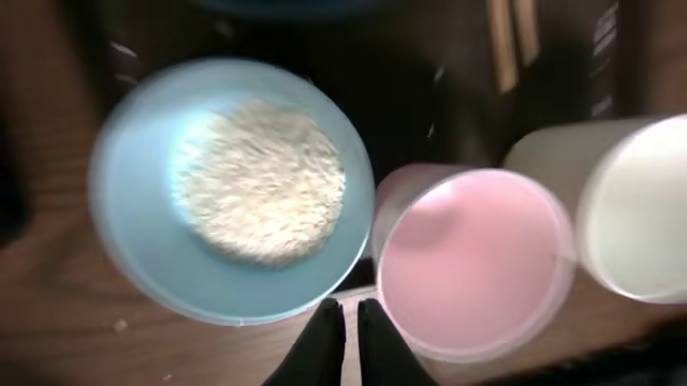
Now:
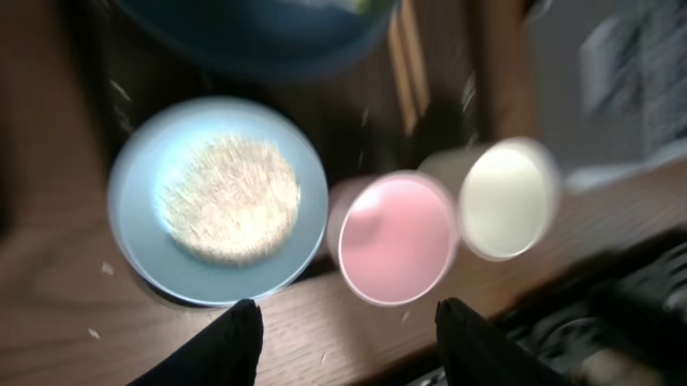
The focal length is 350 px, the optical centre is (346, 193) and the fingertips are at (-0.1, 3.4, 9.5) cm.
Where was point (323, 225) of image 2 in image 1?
[368, 227]
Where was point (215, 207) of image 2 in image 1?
[236, 196]
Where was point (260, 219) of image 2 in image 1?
[290, 213]
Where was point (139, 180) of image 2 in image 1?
[139, 164]
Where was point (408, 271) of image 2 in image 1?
[487, 303]
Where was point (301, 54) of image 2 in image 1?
out of view
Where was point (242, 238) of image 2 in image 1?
[268, 235]
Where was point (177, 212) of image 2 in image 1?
[195, 201]
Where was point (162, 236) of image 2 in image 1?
[177, 228]
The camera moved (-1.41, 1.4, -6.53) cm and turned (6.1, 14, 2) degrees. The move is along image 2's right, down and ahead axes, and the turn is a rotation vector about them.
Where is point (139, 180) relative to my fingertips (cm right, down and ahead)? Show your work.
Match in image 1: (139, 164)
Lens distortion: small
Corrected for the turn = (139, 164) rotated by (-6.1, -14, -2) degrees = (1, 210)
Disparity in x = 1 - 139 = -138 px
Pixels from centre = 1 - 346 = -345 px
Depth = (focal length * move right - pixels from centre * move ahead) / disparity = (350 * (-1.41) - (-345) * (-6.53)) / (-138) = (-493.5 - 2252.85) / (-138) = -2746.35 / (-138) = 19.9 cm
Right of the camera = (x - centre x) * depth / focal length = (139 - 346) * 19.9 / 350 = -11.8 cm
Down from the camera = (y - centre y) * depth / focal length = (180 - 193) * 19.9 / 350 = -0.7 cm
Offset = (right, down, depth) - fingertips = (-11.8, -0.7, 19.9) - (-0.1, 3.4, 9.5) = (-11.7, -4.1, 10.4) cm
Between the fingers? no
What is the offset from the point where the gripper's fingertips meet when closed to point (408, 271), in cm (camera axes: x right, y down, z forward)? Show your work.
Match in image 1: (487, 303)
Lens distortion: small
Corrected for the turn = (487, 303) rotated by (-6.1, -14, -2) degrees = (402, 333)
Disparity in y = 333 - 271 = 62 px
Pixels from centre = 333 - 193 = 140 px
Depth = (focal length * move down - pixels from centre * move ahead) / disparity = (350 * 1.4 - 140 * (-6.53)) / 62 = (490 - (-914.2)) / 62 = 1404.2 / 62 = 22.6 cm
Right of the camera = (x - centre x) * depth / focal length = (408 - 346) * 22.6 / 350 = 4.0 cm
Down from the camera = (y - centre y) * depth / focal length = (271 - 193) * 22.6 / 350 = 5.0 cm
Offset = (right, down, depth) - fingertips = (4.0, 5.0, 22.6) - (-0.1, 3.4, 9.5) = (4.1, 1.6, 13.1) cm
Between the fingers? no
